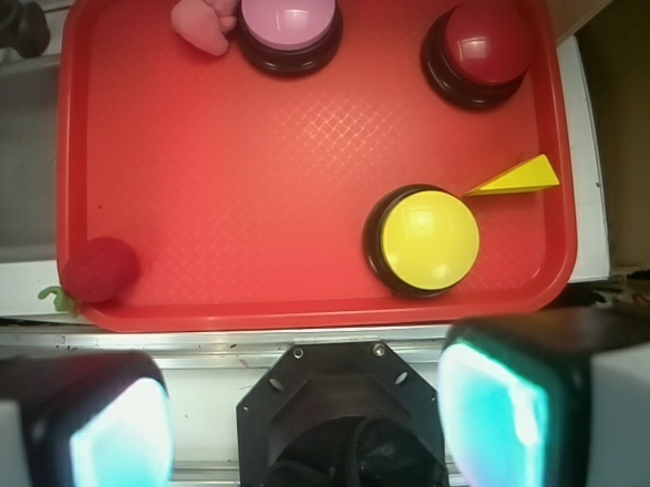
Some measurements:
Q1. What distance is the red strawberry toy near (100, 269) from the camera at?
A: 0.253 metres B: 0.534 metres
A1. A: 0.253 metres

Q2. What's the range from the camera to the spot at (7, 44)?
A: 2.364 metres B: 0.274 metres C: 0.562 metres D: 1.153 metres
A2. B: 0.274 metres

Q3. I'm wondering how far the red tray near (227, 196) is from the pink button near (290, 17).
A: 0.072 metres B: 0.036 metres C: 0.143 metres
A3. C: 0.143 metres

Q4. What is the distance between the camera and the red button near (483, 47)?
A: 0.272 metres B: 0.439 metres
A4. A: 0.272 metres

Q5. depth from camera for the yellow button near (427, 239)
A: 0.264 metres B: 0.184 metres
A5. A: 0.264 metres

